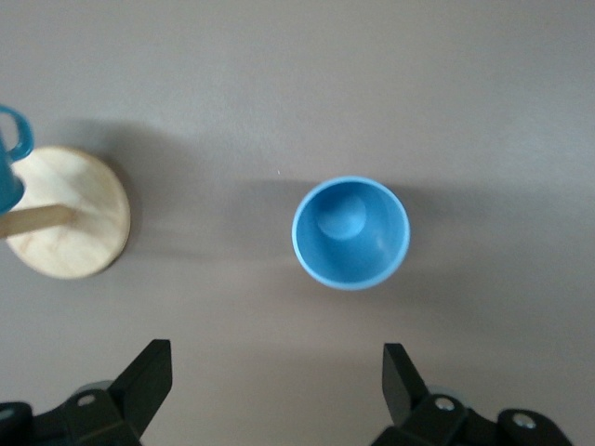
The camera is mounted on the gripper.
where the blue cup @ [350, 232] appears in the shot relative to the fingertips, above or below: Above.
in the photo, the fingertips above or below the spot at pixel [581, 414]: Above.
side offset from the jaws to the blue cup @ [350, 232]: 6 centimetres right.
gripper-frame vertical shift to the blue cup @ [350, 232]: 4 centimetres up.
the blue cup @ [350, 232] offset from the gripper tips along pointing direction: 19 centimetres.
